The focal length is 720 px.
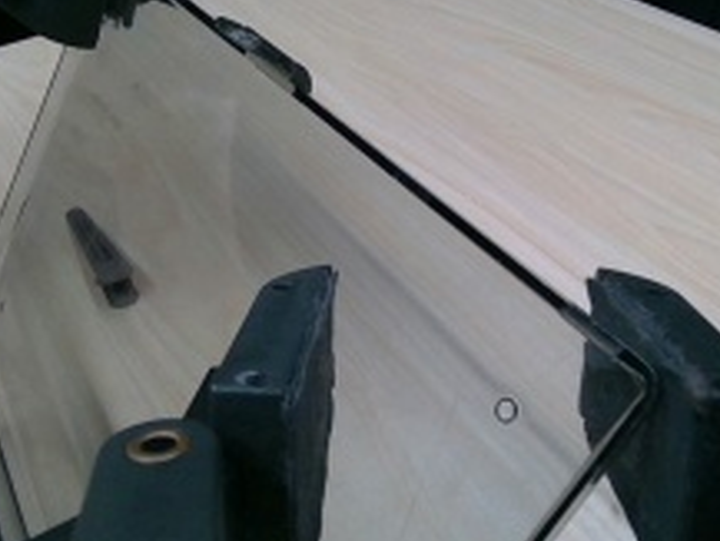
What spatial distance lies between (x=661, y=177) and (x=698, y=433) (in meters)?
0.29

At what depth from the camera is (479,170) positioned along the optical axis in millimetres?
344

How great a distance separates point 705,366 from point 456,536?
1.41 inches

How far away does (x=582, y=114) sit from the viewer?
0.38 m

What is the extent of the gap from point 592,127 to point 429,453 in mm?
313

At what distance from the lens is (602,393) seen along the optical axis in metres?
0.08

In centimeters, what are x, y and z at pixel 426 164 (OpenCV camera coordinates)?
(3.3, -5.2, 35.2)

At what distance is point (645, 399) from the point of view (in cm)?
7.3

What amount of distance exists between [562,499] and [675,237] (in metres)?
0.25

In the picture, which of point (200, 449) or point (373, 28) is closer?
point (200, 449)

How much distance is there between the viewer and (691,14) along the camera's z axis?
1338 millimetres

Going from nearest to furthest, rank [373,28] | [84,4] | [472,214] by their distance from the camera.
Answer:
[84,4] → [472,214] → [373,28]

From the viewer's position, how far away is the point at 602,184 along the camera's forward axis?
0.33m

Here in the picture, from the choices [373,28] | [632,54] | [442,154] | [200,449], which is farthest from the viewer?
[373,28]

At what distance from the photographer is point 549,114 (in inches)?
14.92

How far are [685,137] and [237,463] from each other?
34.5cm

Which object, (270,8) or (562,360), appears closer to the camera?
(562,360)

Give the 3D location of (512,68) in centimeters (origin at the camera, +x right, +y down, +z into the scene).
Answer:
(9.0, -11.9, 41.9)

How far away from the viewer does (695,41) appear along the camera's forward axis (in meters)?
0.43

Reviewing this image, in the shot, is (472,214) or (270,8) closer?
(472,214)

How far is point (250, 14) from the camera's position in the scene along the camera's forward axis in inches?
19.69

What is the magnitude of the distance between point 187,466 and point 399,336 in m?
0.04

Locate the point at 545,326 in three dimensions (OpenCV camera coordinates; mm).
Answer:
(22, 6, 83)
